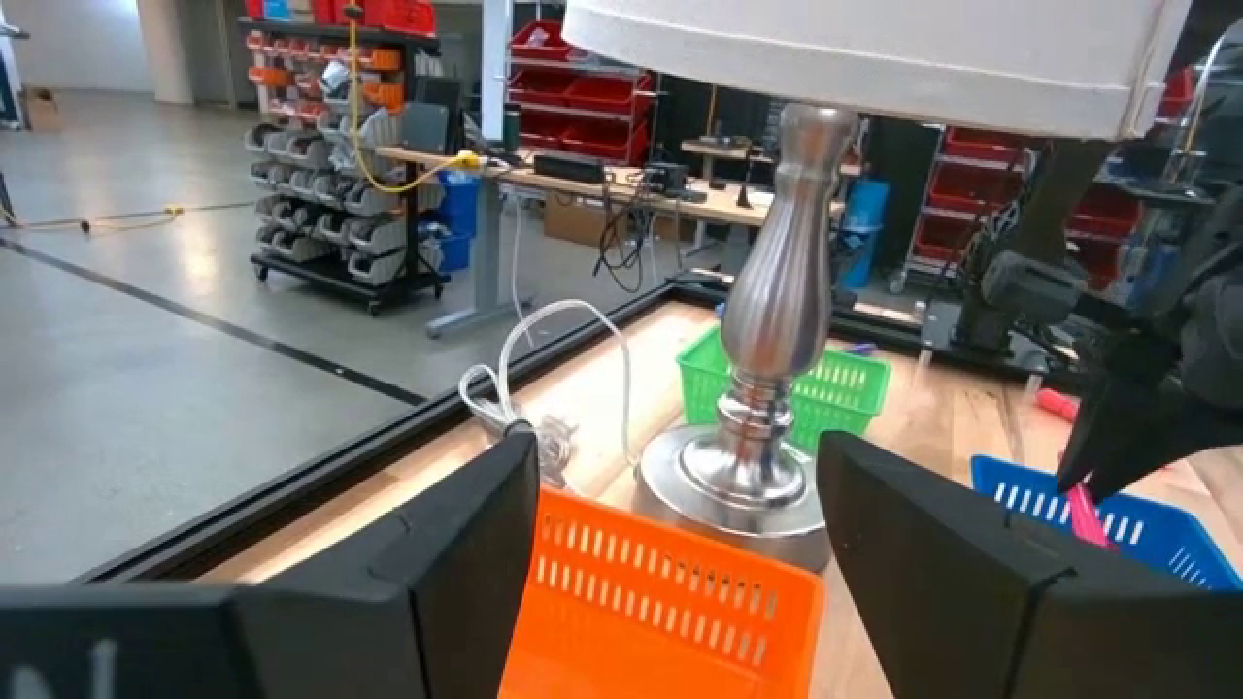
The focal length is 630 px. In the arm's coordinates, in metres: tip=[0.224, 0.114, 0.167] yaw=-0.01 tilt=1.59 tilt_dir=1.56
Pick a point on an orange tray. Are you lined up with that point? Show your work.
Orange tray: at (663, 614)
Where the gripper would land if it went straight down: below the picture
Gap right in the picture ≈ 0.024 m
Gap up in the picture ≈ 0.143 m
Picture right, in the arm's axes = (cos(yaw), sin(yaw)) = (cos(-0.01), sin(-0.01)) = (1.000, -0.010)
Picture up, in the arm's axes = (-sin(yaw), cos(yaw)) = (0.010, 1.000)
Move = gap right × picture right + gap up × picture up = 0.024 × (1.000, -0.010) + 0.143 × (0.010, 1.000) = (0.025, 0.143) m
Target = tip + move = (0.224, 0.114) + (0.025, 0.143) = (0.249, 0.257) m
Distance to move = √(0.025² + 0.143²) = 0.145 m
Lined up (within 0.02 m)? 0.145 ≥ 0.02, so no
